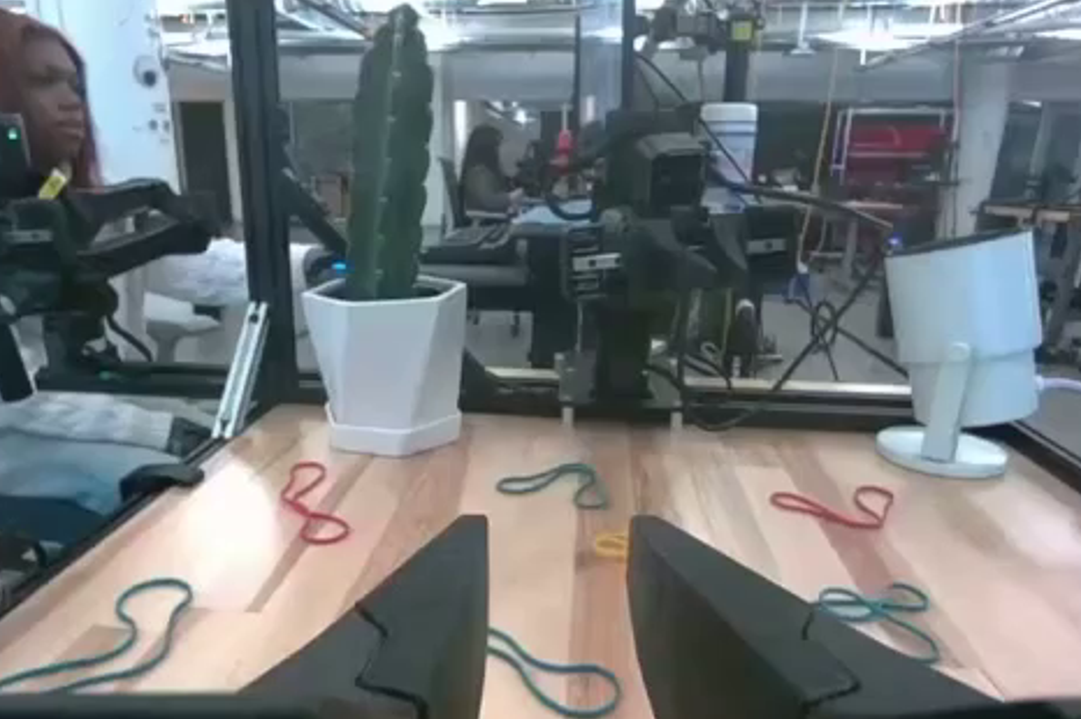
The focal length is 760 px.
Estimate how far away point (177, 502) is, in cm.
56.9
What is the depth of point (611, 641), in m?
0.411
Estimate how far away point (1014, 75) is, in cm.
397.1
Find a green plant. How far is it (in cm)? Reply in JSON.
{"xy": [395, 91], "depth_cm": 59.4}
